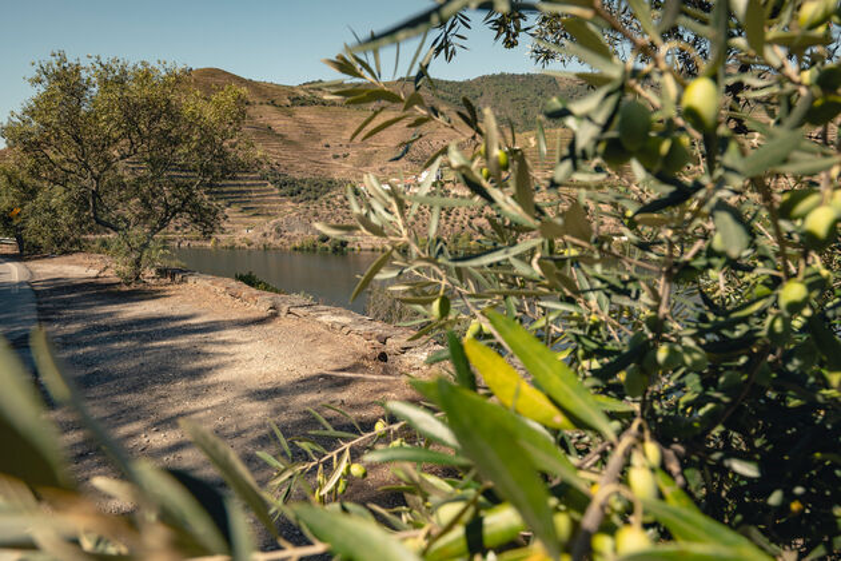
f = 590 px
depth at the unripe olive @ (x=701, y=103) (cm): 24.7
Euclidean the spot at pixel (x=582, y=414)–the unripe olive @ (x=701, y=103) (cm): 14.0
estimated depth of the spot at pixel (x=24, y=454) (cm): 24.2
